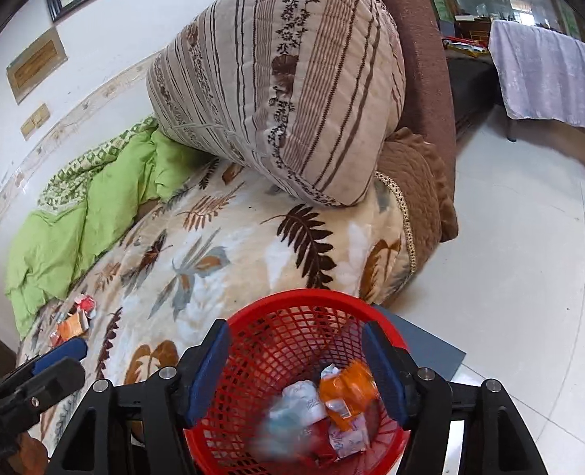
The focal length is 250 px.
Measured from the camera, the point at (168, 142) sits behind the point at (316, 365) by 408 mm.
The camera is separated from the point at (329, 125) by 222 mm.
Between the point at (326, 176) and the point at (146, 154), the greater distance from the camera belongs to the point at (146, 154).
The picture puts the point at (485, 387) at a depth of 55 mm.
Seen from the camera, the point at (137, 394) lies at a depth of 60 mm.
